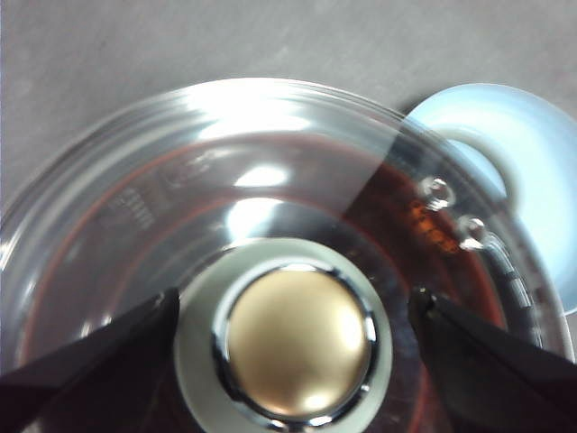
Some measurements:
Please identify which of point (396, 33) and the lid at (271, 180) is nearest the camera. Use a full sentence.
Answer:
Point (396, 33) and the lid at (271, 180) differ in depth, and the closer of them is the lid at (271, 180).
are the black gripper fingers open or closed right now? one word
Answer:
Open
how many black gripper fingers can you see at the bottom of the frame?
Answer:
Two fingers
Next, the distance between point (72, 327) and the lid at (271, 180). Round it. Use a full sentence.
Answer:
Measured in 3D, the distance from point (72, 327) to the lid at (271, 180) is 12 centimetres.
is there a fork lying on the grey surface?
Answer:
No, no fork there
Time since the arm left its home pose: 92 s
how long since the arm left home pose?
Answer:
92 s
